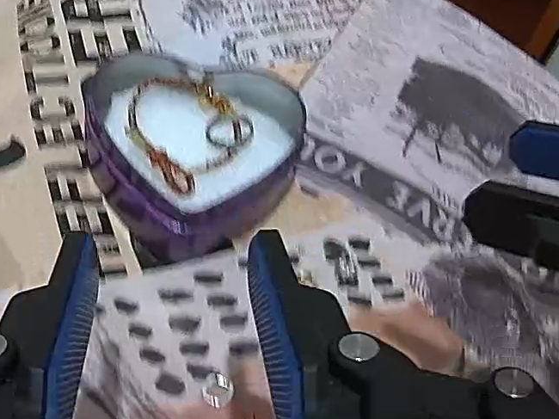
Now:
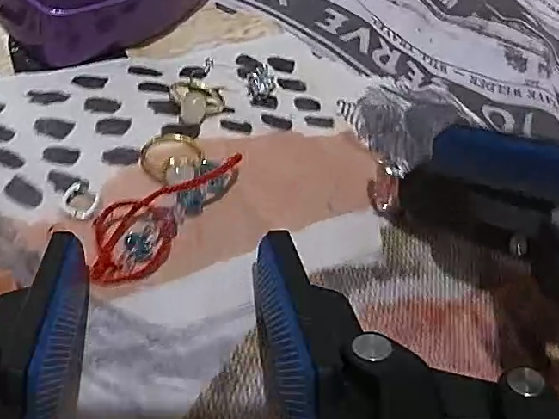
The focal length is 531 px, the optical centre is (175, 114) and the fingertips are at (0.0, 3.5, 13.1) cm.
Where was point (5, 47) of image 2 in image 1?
[129, 245]
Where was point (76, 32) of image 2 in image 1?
[196, 239]
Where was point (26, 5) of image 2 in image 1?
[145, 208]
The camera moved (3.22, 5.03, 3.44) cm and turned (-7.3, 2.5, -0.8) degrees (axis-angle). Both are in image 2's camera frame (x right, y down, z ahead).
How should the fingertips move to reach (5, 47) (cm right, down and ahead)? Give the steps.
Match in image 1: (129, 245)
Lens distortion: small
With the camera's turn undone = (129, 245) rotated by (7.3, -2.5, 0.8) degrees = (106, 175)
Disparity in y = 175 - 47 = 128 px
Pixels from centre = 175 - 114 = 61 px
Depth = (focal length · move down - pixels from centre · move ahead) / disparity = (531 · 5.03 - 61 · 3.44) / 128 = (2670.93 - 209.84) / 128 = 2461.09 / 128 = 19.2 cm
Right of the camera ≈ -6.4 cm
Down from the camera ≈ -2.5 cm
From the fingertips = (right, down, depth) - fingertips = (-6.4, -2.5, 19.2) - (0.0, 3.5, 13.1) = (-6.4, -6.0, 6.1) cm
Would the fingertips close on that exact spot? no
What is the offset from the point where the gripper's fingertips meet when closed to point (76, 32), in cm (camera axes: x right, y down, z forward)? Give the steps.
Match in image 1: (196, 239)
Lens distortion: small
With the camera's turn undone = (196, 239) rotated by (7.3, -2.5, 0.8) degrees = (171, 169)
Disparity in y = 169 - 32 = 137 px
Pixels from centre = 169 - 114 = 55 px
Depth = (focal length · move down - pixels from centre · move ahead) / disparity = (531 · 5.03 - 55 · 3.44) / 137 = (2670.93 - 189.2) / 137 = 2481.73 / 137 = 18.1 cm
Right of the camera = (x - centre x) · depth / focal length = (76 - 175) · 18.1 / 531 = -3.4 cm
Down from the camera = (y - centre y) · depth / focal length = (32 - 114) · 18.1 / 531 = -2.8 cm
From the fingertips = (right, down, depth) - fingertips = (-3.4, -2.8, 18.1) - (0.0, 3.5, 13.1) = (-3.4, -6.3, 5.0) cm
Would the fingertips close on that exact spot? no
